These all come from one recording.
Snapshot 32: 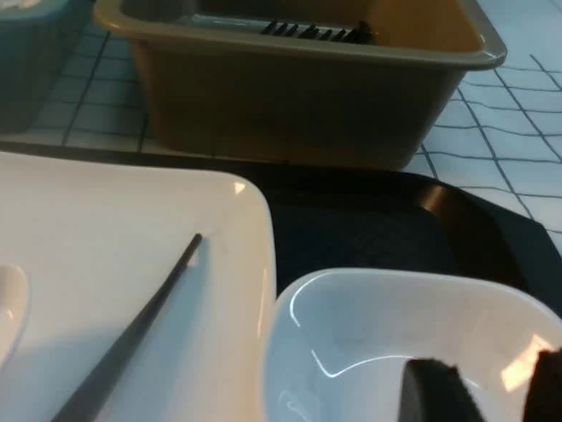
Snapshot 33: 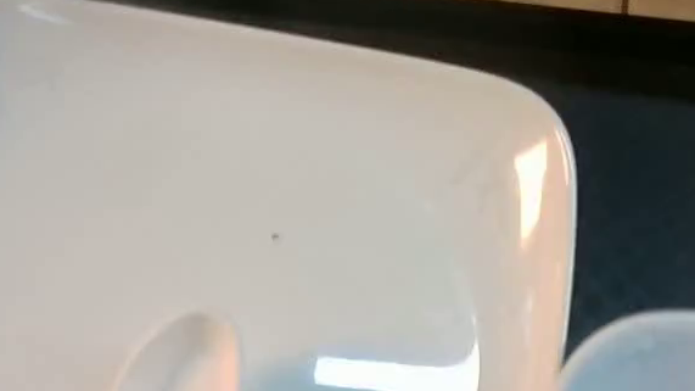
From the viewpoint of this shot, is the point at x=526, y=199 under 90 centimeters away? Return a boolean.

true

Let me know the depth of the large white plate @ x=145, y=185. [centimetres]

39.1 centimeters

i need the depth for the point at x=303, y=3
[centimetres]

40.3 centimeters

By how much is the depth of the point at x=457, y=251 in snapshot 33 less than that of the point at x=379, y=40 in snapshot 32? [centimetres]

21.8 centimeters

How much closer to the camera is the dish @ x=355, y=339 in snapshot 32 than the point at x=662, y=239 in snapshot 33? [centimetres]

7.9 centimeters

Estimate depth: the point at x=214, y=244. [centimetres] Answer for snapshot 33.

38.3 centimeters

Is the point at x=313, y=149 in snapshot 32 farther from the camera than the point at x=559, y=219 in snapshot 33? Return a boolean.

true

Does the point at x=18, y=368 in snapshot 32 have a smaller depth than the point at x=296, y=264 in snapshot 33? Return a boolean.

true

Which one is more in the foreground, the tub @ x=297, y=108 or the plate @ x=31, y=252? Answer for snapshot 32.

the plate

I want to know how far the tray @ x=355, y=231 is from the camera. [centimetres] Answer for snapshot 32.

37.9 centimeters

